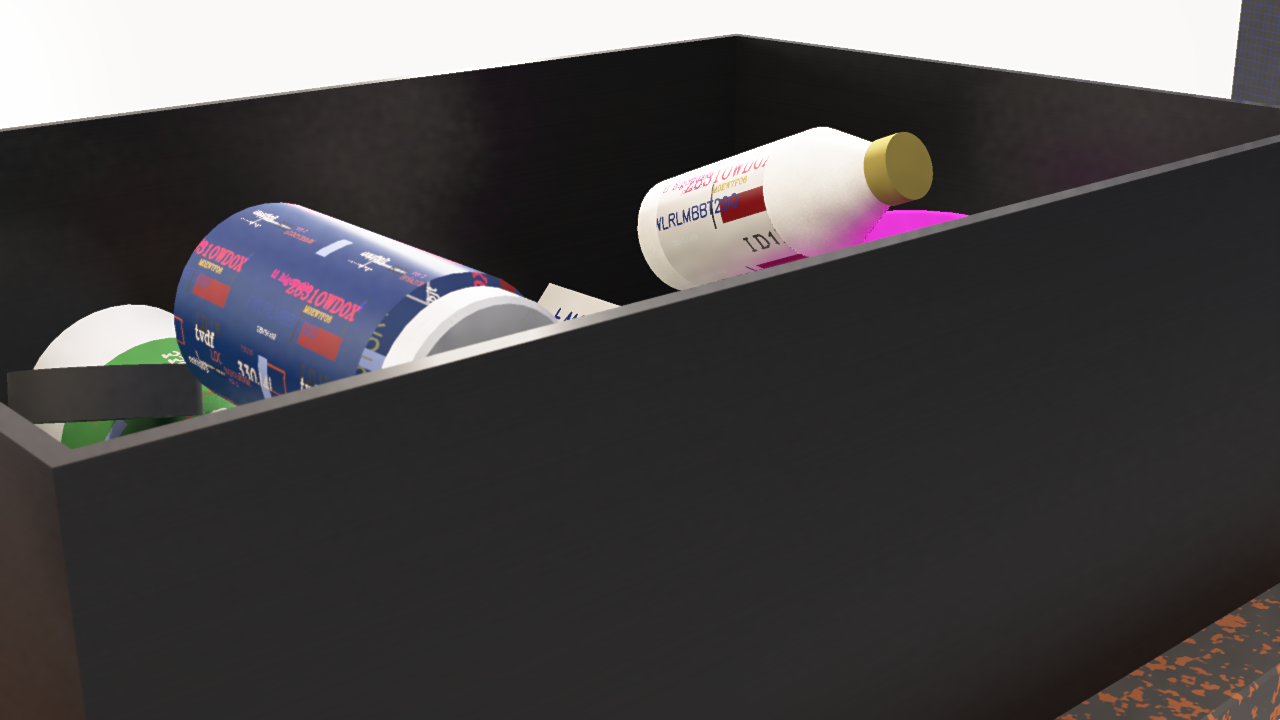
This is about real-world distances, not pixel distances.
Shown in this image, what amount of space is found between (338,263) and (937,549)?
23.4cm

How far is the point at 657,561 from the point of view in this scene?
477 mm

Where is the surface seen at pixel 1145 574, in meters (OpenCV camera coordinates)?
(0.213, 0.090, 0.681)

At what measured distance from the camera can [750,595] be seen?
51.0 cm

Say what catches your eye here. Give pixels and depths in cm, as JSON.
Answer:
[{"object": "bottle", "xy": [777, 204], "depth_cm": 72.6}]

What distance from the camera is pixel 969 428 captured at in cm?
56.9

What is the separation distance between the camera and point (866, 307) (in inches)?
20.24

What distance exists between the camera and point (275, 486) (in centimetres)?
38.2

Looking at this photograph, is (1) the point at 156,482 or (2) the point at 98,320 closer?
(1) the point at 156,482

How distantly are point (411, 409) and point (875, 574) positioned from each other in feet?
0.69

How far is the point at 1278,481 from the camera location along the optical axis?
745 millimetres

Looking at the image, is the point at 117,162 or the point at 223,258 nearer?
the point at 223,258

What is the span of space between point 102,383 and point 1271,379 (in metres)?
0.49

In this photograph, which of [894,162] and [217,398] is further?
[894,162]

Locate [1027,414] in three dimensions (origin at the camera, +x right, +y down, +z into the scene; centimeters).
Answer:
(14.2, 2.0, 59.1)

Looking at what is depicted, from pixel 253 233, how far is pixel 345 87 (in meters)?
0.31

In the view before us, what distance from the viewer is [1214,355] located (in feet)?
2.22

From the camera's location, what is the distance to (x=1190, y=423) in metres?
0.68
